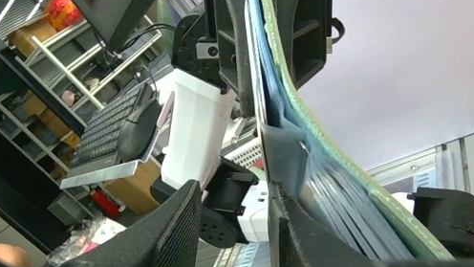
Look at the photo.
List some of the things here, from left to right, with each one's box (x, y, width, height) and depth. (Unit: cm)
1. cardboard box: [8, 17, 49, 40]; 397.1 cm
2. white metal shelf: [17, 20, 145, 103]; 405.2 cm
3. cardboard box: [23, 94, 24, 22]; 417.1 cm
4. cardboard box: [38, 109, 33, 29]; 423.8 cm
5. black keyboard: [71, 83, 83, 84]; 72.4 cm
6. black computer mouse: [117, 98, 45, 65]; 55.6 cm

